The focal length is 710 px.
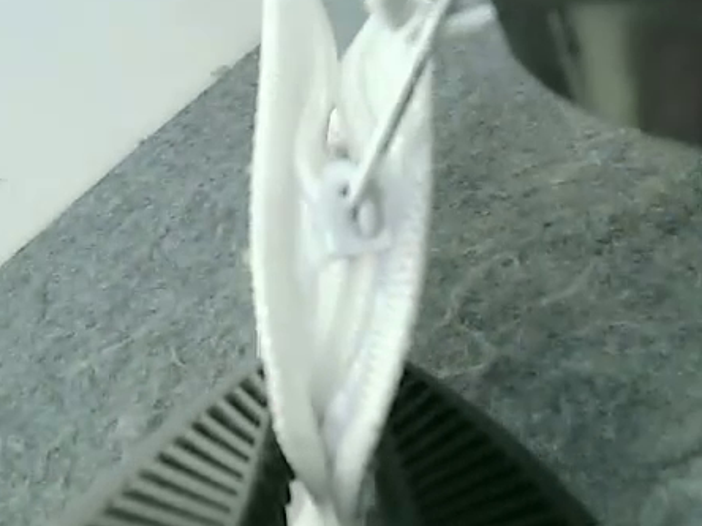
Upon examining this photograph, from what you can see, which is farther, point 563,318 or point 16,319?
point 16,319

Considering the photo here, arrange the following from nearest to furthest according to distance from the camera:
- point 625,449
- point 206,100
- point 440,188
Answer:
point 625,449 < point 440,188 < point 206,100

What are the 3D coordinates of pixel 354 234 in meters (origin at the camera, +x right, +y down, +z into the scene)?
(0.001, -0.004, 0.107)

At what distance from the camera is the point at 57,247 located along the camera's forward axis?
0.393 m

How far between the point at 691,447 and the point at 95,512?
176mm

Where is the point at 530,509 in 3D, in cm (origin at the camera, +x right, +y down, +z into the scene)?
(2.1, 2.9, 8.3)

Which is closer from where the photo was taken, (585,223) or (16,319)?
(585,223)

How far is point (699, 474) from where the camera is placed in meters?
0.200

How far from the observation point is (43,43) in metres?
0.408

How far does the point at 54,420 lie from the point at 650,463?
0.811ft

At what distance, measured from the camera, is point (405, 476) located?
3.65 inches

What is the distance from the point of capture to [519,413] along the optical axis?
0.756ft

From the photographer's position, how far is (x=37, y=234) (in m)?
0.452

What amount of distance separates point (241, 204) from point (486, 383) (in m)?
0.155

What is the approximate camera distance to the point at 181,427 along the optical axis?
101 millimetres

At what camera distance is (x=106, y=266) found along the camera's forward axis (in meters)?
0.363

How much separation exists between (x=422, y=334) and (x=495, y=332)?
2.7 cm

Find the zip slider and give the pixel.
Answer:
[348,206]
